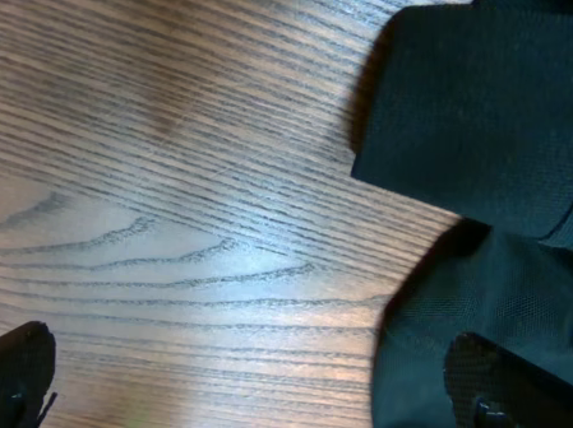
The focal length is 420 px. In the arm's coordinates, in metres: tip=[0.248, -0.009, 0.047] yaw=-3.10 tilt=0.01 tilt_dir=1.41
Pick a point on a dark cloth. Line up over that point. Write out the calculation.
Dark cloth: at (513, 133)
Spot straight below the gripper: (252, 221)
Offset right in the image ≈ 0.072 m
Offset up in the image ≈ 0.040 m
Image right, in the arm's axes = (cos(yaw), sin(yaw)) = (cos(-3.10), sin(-3.10)) = (-0.999, -0.042)
Image up, in the arm's axes = (-sin(yaw), cos(yaw)) = (0.042, -0.999)
Move = offset right · image right + offset up · image up = 0.072 · (-0.999, -0.042) + 0.040 · (0.042, -0.999) = (-0.070, -0.043) m
New position = tip + move = (0.248, -0.009) + (-0.070, -0.043) = (0.178, -0.052) m
Length of the move = √((-0.070)² + (-0.043)²) = 0.082 m
Lined up before moving (within 0.02 m)? 0.082 ≥ 0.02, so no
